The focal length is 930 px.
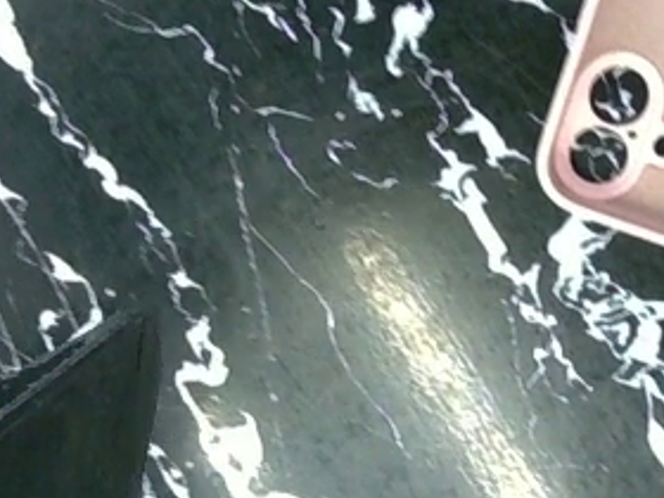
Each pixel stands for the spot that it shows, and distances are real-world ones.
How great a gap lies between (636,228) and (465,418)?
84 mm

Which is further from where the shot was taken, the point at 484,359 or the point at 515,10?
the point at 484,359

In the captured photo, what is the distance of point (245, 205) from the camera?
299 mm

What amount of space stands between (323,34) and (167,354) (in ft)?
0.401

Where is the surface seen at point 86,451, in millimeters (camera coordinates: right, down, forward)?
(-31, 26, 123)

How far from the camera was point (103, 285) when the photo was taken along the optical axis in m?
0.327

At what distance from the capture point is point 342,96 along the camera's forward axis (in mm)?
279

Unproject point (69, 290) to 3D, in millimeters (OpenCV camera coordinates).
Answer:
(-89, 14, 332)

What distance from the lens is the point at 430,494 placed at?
0.303 metres

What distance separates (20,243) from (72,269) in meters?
0.021

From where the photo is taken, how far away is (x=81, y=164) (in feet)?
1.040

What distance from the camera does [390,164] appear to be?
279 mm

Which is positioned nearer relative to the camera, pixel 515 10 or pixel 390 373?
pixel 515 10

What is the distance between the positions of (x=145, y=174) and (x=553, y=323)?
5.47 inches

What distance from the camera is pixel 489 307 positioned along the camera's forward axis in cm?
27.9

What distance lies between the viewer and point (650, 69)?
0.242 metres

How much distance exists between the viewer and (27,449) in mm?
106

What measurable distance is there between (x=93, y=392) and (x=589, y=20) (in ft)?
0.557

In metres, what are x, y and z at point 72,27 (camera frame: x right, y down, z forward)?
(-0.082, -0.071, 0.305)

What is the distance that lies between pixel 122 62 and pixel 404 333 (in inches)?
4.87
